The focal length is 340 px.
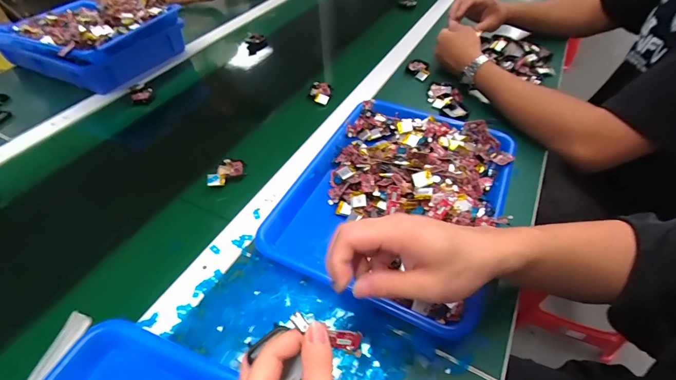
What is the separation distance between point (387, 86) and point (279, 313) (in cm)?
48.0

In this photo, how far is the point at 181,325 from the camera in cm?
34.6

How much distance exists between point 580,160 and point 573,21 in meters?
0.416

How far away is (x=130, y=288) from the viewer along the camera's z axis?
0.477 metres

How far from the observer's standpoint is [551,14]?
69.3 cm

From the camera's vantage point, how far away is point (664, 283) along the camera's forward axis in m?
0.282

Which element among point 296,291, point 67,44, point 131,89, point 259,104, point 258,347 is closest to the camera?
point 258,347

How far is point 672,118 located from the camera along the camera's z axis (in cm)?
41.4

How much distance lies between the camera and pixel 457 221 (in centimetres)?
38.1

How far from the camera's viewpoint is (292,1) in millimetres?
1195

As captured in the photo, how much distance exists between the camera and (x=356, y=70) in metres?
1.278

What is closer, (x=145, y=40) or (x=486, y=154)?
(x=486, y=154)

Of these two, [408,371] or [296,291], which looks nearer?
[408,371]

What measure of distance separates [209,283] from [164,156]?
1130 mm

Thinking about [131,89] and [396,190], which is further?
[131,89]

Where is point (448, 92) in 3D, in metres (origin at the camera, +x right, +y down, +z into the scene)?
(0.196, -0.173, 0.603)

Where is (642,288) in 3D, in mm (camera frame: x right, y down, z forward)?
(262, 85, 291)

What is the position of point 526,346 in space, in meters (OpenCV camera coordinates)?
(0.552, 0.459, 0.992)

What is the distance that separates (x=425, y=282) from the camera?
25.0cm

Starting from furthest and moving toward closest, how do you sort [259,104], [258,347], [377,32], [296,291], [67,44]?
1. [259,104]
2. [377,32]
3. [67,44]
4. [296,291]
5. [258,347]

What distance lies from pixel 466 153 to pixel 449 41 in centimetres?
26.1

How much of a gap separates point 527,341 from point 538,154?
73.1 cm

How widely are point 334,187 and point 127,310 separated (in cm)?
33.2
